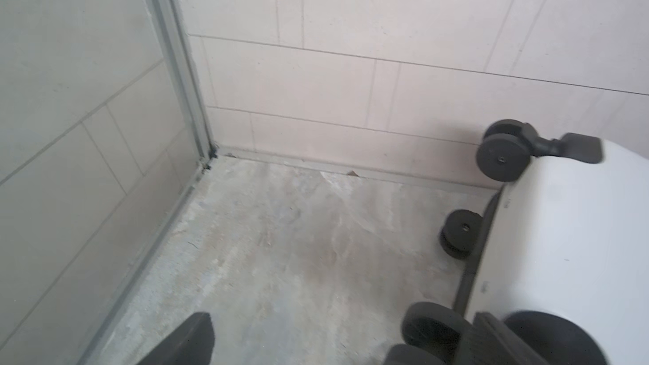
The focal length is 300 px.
[INFO] Cam-frame TCP up/down to face the black wheel near (433, 324): down
[INFO] required lateral move for the black wheel near (433, 324): right
[INFO] the black wheel near (433, 324) approach depth from fingertips: 2.5 in
